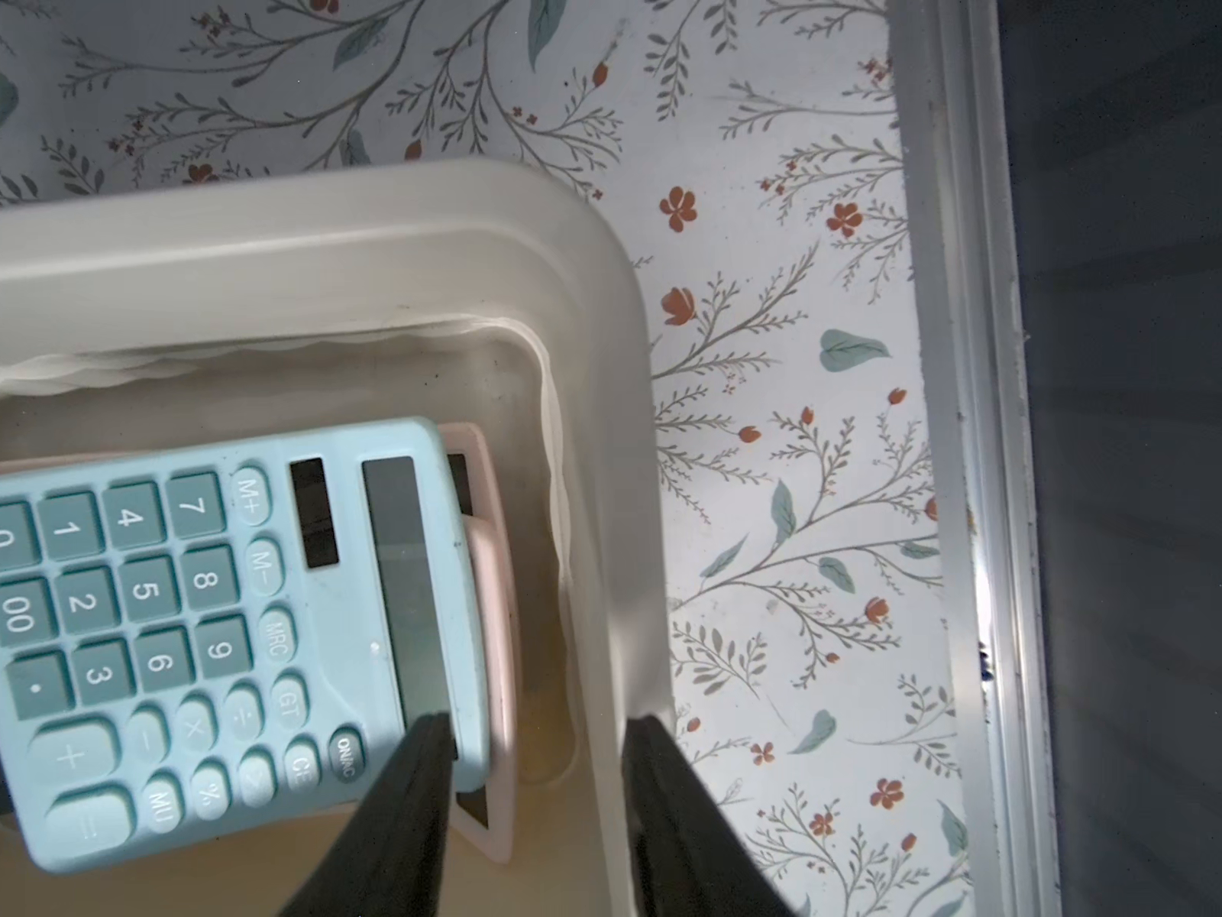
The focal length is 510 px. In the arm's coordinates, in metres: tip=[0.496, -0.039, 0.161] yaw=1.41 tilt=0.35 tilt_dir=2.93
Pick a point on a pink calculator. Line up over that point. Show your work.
Pink calculator: at (502, 604)
Spot straight below the gripper: (540, 523)
Error right in the image ~ -0.013 m
Error up in the image ~ -0.006 m
Image right, in the arm's axes = (cos(yaw), sin(yaw)) = (cos(1.41), sin(1.41)) = (0.160, 0.987)
Image up, in the arm's axes = (-sin(yaw), cos(yaw)) = (-0.987, 0.160)
Move = error right * image right + error up * image up = -0.013 * (0.160, 0.987) + (-0.006) * (-0.987, 0.160) = (0.004, -0.014) m
New position = tip + move = (0.496, -0.039) + (0.004, -0.014) = (0.500, -0.053) m
Length of the move = sqrt(0.004**2 + (-0.014)**2) = 0.015 m
Already lined up (within 0.02 m)? 0.015 < 0.02, so yes
